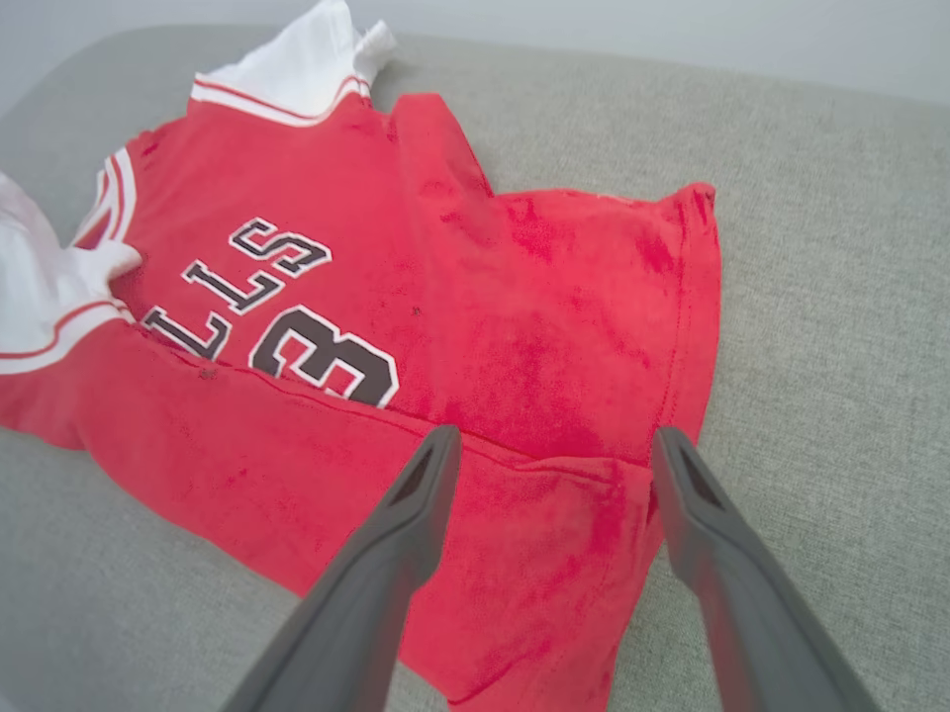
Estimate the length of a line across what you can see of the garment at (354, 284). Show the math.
Actual size ~ 22.5 cm
Edge pixels: (222, 547), (444, 106)
Size in pixels = sqrt((444 - 222)**2 + (547 - 106)**2) = 494 px
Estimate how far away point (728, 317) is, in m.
0.222
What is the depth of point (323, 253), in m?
0.264
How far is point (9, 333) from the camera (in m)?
0.250
